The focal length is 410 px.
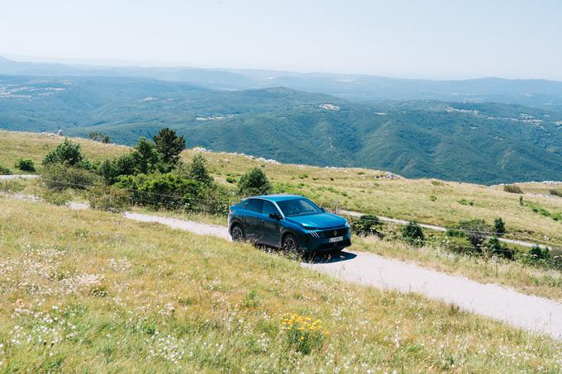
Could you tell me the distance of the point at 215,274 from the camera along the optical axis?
8984 millimetres

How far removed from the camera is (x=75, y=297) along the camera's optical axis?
629 centimetres

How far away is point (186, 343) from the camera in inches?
187

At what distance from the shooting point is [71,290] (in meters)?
6.57

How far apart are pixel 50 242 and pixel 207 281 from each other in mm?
4752

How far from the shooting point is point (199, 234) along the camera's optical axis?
16016 mm

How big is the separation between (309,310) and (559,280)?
8027 mm

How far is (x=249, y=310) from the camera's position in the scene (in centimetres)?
666

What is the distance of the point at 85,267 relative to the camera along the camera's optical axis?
823 cm

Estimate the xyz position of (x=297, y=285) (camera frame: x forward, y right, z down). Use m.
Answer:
(8.77, 0.35, 2.11)

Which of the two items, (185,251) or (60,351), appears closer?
(60,351)

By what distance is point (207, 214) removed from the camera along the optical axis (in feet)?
71.3

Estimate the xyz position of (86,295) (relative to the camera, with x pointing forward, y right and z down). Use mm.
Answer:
(6473, -3075, 1724)

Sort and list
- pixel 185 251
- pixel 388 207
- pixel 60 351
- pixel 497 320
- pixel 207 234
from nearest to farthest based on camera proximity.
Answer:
pixel 60 351
pixel 497 320
pixel 185 251
pixel 207 234
pixel 388 207

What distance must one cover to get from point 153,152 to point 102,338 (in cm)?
3750

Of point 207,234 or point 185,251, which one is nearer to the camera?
point 185,251

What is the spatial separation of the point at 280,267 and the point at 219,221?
388 inches

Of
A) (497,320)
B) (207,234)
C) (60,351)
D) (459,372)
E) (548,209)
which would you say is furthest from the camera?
(548,209)

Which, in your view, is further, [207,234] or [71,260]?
[207,234]

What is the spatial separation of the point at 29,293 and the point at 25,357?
10.5ft

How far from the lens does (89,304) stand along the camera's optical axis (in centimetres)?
596

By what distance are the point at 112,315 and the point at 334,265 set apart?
8.10 meters

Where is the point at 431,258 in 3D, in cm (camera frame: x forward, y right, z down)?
(1339, 493, 235)
